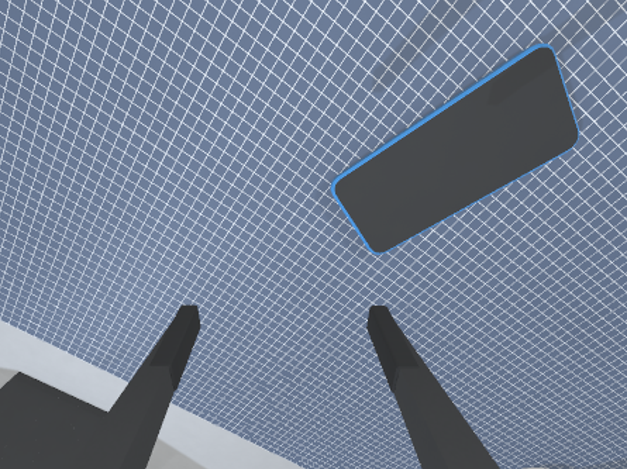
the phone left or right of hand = Right
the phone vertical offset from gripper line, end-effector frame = Up by 2 in
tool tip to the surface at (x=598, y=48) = 9 in
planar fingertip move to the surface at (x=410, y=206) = Right by 3 in, then up by 0 in
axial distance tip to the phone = 4 in
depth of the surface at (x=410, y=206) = 8 in
